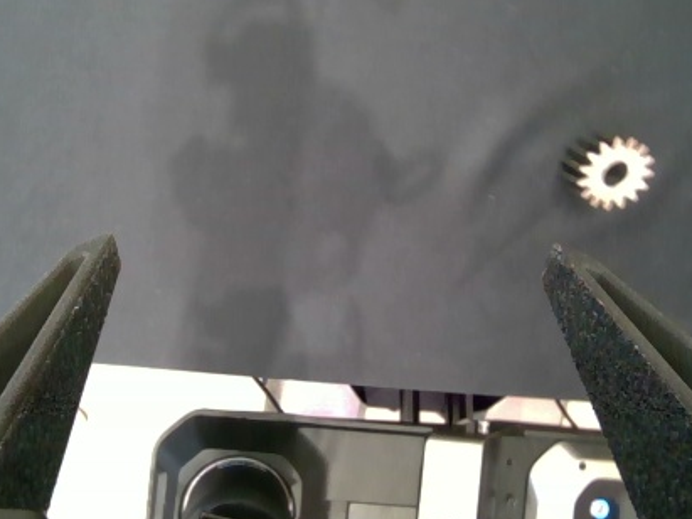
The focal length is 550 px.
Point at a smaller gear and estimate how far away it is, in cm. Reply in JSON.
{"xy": [610, 165], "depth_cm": 32.4}
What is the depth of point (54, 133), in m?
0.325
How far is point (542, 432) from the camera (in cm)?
50.0
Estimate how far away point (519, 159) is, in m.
0.337
